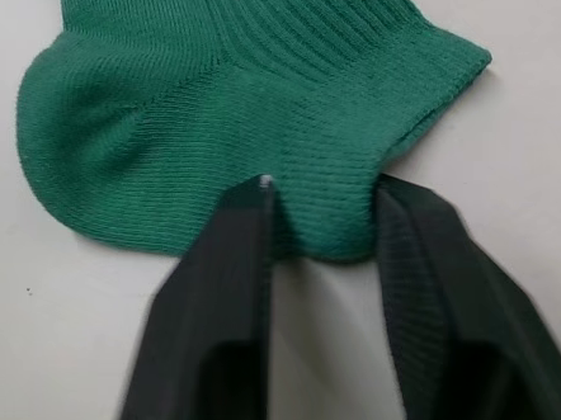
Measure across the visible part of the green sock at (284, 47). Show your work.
True span: about 10.6 cm
Edges: (57, 39), (488, 56)
Span in pixels = sqrt((488 - 57)^2 + (56 - 39)^2) = 431 px
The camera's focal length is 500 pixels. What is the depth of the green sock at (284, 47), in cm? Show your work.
Distance from the camera = focal length * true span / span in pixels = 500 * 10.6 / 431 = 12.3 cm
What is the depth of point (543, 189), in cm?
10.3
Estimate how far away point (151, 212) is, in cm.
10.4
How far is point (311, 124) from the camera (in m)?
0.104
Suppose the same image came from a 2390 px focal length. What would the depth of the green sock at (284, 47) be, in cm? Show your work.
Distance from the camera = focal length * true span / span in pixels = 2390 * 10.6 / 431 = 58.8 cm
